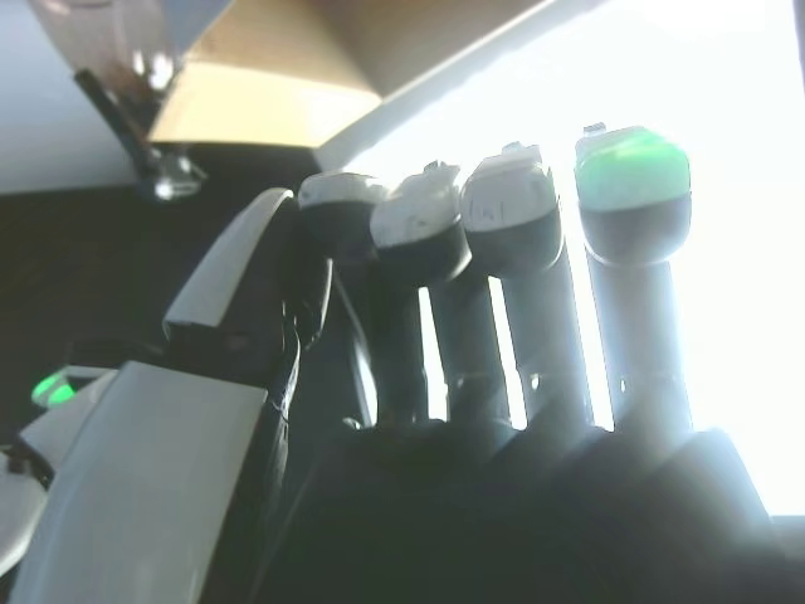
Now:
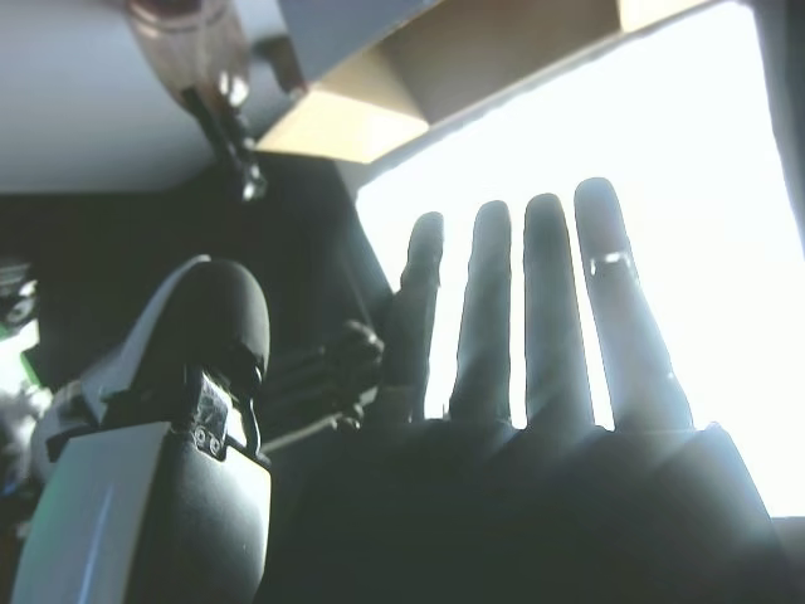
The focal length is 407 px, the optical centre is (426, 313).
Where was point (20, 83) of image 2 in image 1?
out of view
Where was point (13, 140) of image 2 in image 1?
out of view
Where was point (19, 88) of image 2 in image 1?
out of view
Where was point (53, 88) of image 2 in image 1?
out of view
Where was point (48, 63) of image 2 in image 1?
out of view
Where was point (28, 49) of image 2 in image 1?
out of view
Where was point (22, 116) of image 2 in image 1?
out of view
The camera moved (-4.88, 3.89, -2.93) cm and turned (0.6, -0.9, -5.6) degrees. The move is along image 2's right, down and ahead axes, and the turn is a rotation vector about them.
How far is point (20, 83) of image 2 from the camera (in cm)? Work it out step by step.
Match in image 1: out of view, so can't triangulate
Depth ~ 26.2 cm
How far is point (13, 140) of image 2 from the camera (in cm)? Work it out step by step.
Match in image 1: out of view, so can't triangulate
Depth ~ 31.2 cm
